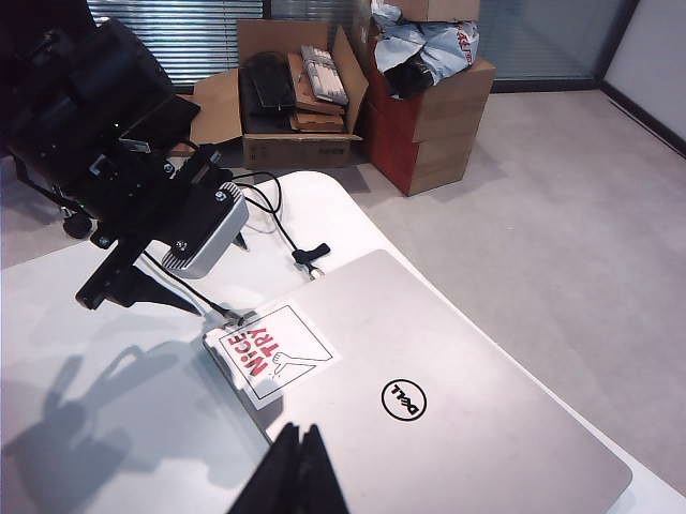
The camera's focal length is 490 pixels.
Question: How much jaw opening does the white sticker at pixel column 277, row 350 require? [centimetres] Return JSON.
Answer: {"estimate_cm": 8.8}

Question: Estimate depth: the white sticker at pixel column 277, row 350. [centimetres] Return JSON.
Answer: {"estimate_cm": 45.5}

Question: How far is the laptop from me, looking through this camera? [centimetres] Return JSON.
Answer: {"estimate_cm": 41.5}

